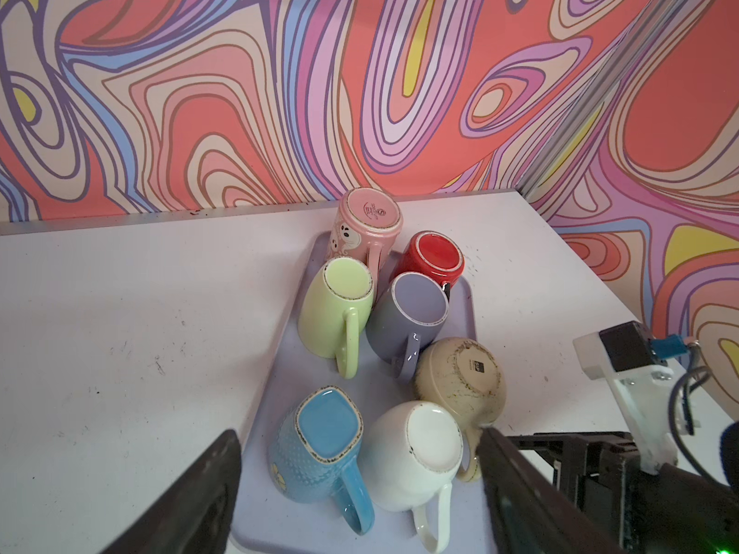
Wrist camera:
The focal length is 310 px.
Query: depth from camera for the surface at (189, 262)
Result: About 40.9 centimeters.
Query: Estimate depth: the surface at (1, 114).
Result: About 31.4 centimeters.
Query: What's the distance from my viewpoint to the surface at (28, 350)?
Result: About 29.8 centimeters.
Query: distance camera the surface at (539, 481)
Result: About 7.1 centimeters.
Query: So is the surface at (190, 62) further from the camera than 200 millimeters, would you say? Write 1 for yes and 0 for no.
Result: 1
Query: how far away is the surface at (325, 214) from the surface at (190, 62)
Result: About 26.6 centimeters.
